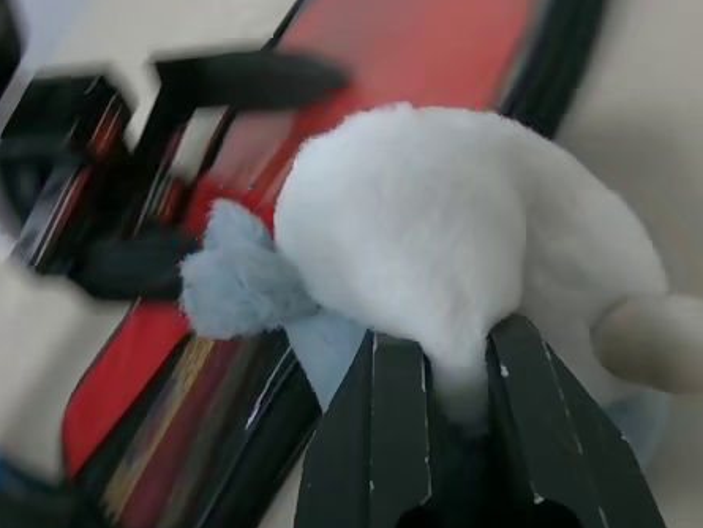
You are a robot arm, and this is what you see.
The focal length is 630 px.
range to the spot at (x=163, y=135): 21.3 cm
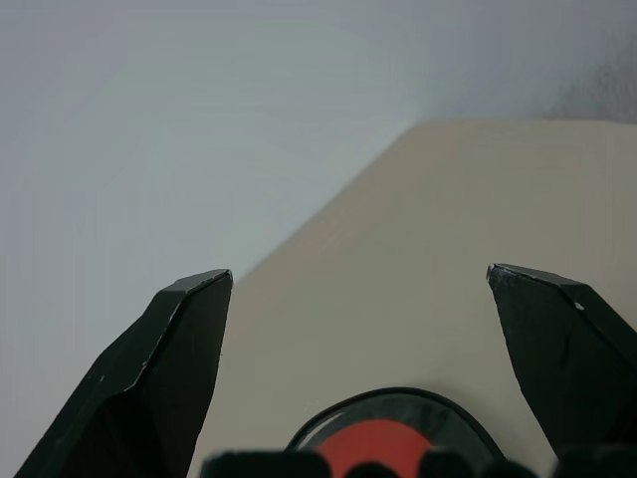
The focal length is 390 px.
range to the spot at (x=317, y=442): 24.8 cm
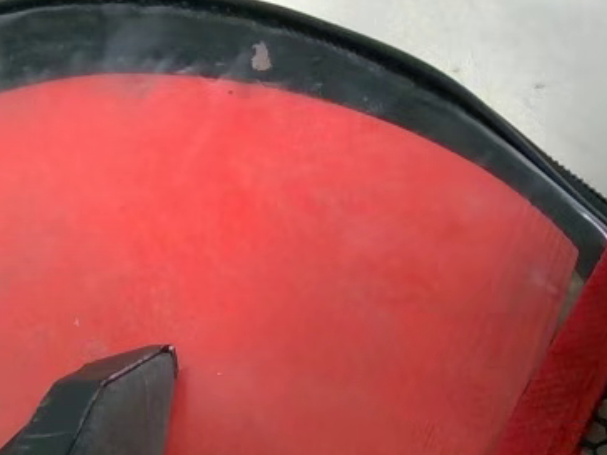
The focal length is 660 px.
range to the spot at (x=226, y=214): 12.3 cm
